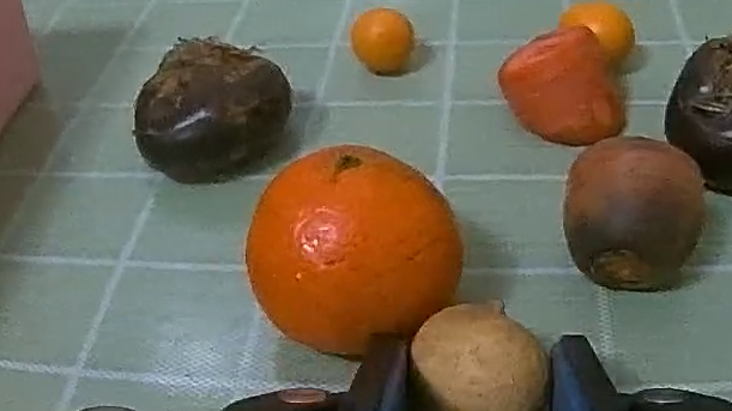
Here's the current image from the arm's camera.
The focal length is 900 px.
<question>At which pixel can you see a brown fruit, and how far away, in mm?</question>
<answer>column 633, row 211, 175 millimetres</answer>
<question>Locate a small tan round fruit with one point.</question>
<answer>column 479, row 373</answer>
<question>Locate a red-orange fruit and estimate the distance from the camera (mm).</question>
<answer>column 561, row 85, 228 millimetres</answer>
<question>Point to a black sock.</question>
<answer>Not in the image.</answer>
